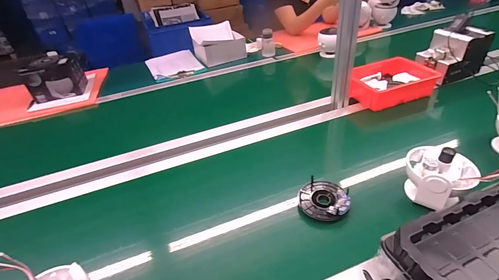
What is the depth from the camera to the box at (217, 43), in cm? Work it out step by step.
Edge pixels: (193, 50), (245, 38)
Real size across the view ≈ 25.3 cm
Size in pixels = √((245 - 193)² + (50 - 38)²) = 53 px
Focal length ≈ 270 px
Distance = focal length · real size / size in pixels = 270 · 25.3 / 53 = 128.9 cm
